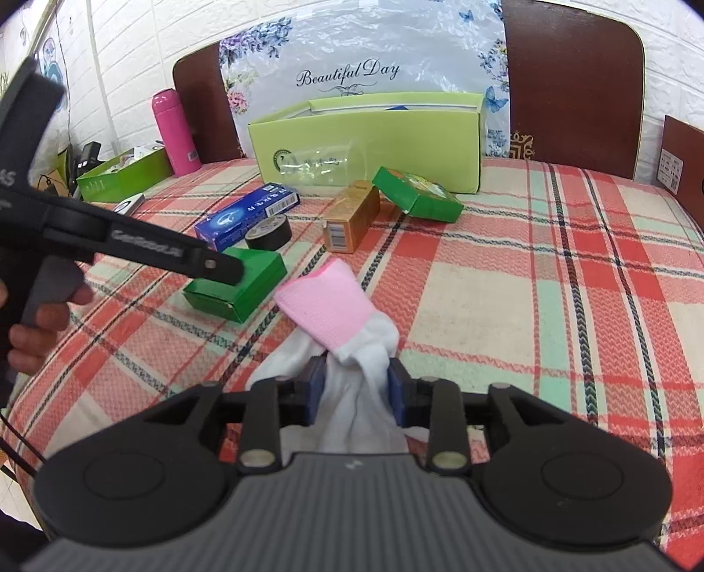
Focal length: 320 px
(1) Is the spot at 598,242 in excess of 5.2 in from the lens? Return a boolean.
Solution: True
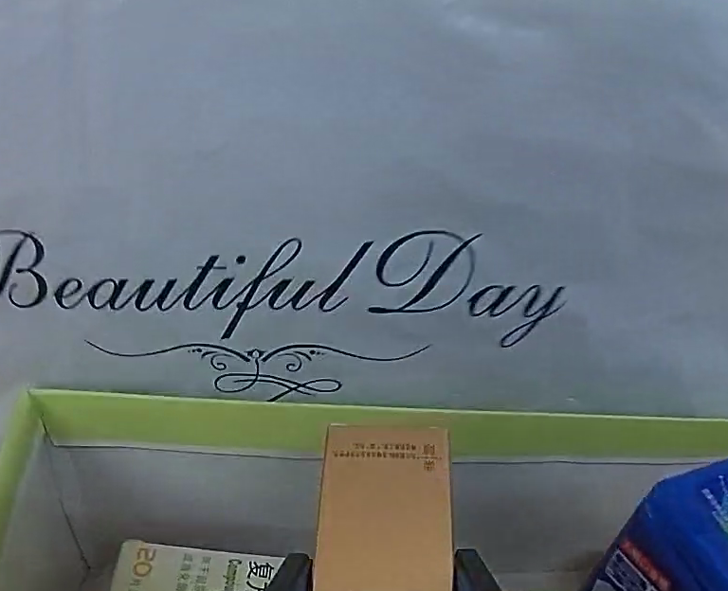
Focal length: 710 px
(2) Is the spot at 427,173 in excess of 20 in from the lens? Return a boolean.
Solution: False
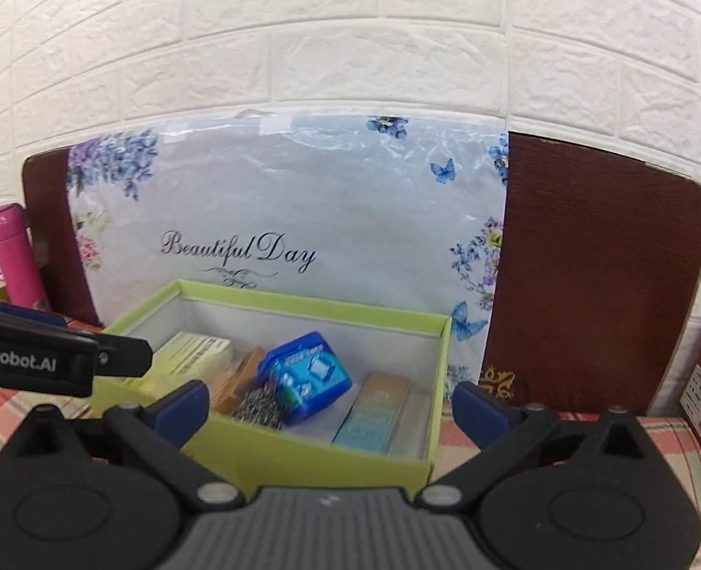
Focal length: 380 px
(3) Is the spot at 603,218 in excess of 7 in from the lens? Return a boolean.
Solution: True
